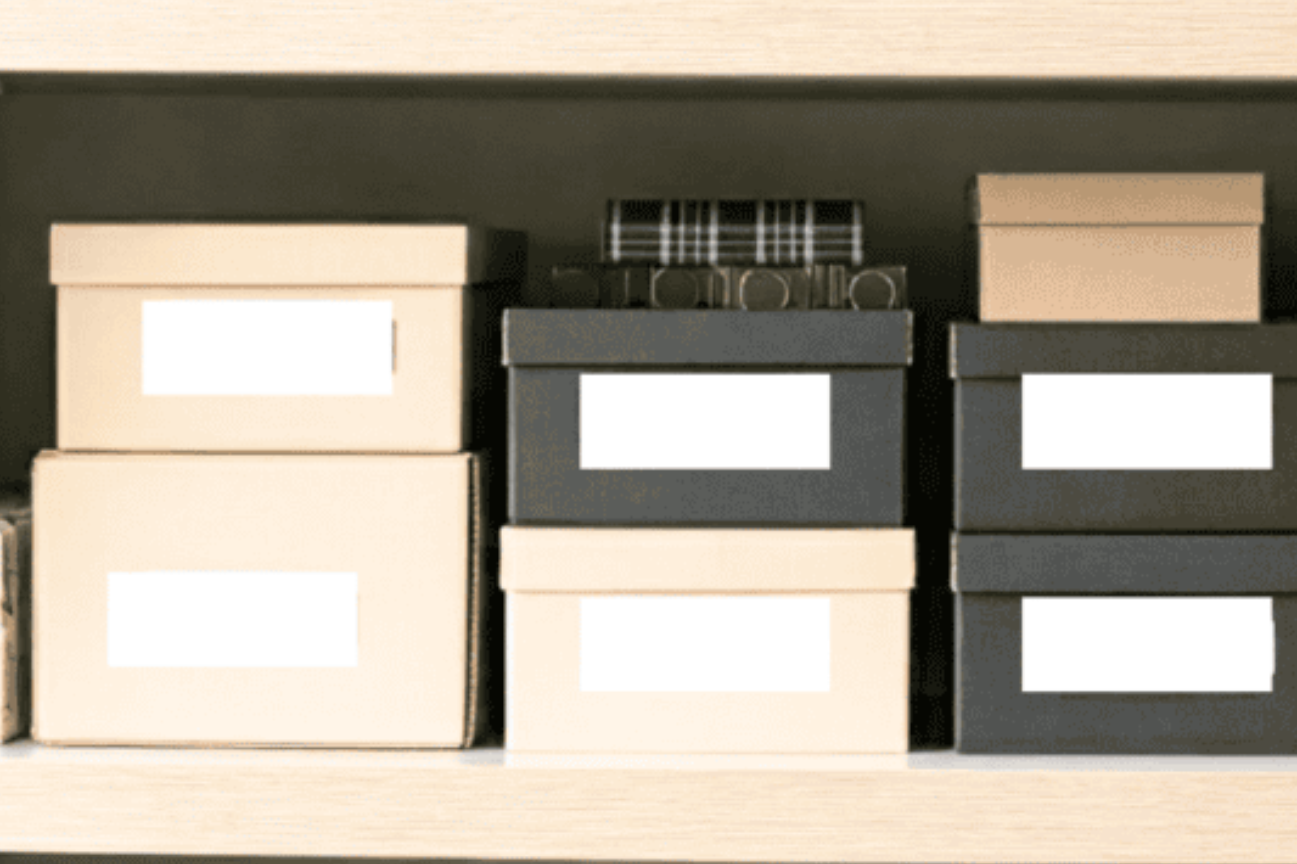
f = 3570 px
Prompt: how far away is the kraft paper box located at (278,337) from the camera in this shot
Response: Roughly 170.0 cm.

